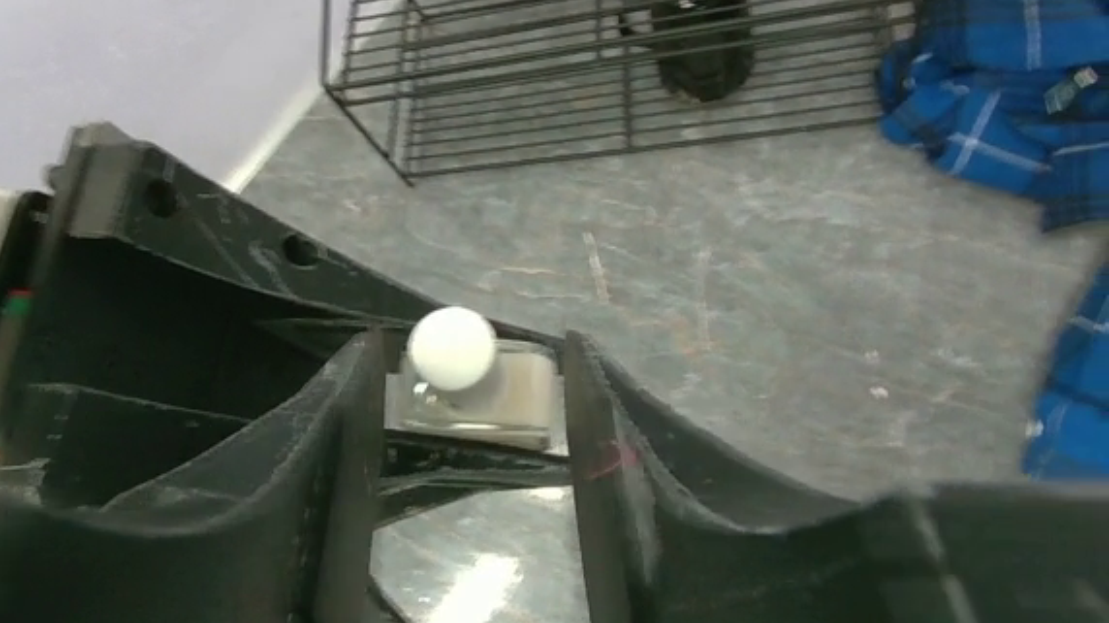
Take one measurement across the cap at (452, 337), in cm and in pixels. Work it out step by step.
Physical size ≈ 1.6 cm
Endpoints: (452, 307), (452, 391)
Size in the image = 391 - 307 = 84 px
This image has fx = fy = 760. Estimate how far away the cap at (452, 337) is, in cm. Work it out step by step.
Distance from the camera = focal length * physical size / size in the image = 760 * 1.6 / 84 = 14.5 cm
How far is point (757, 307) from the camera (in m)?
0.589
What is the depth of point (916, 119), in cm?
56.6
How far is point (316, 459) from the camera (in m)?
0.087
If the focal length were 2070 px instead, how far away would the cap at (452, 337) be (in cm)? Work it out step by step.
Distance from the camera = focal length * physical size / size in the image = 2070 * 1.6 / 84 = 39.4 cm
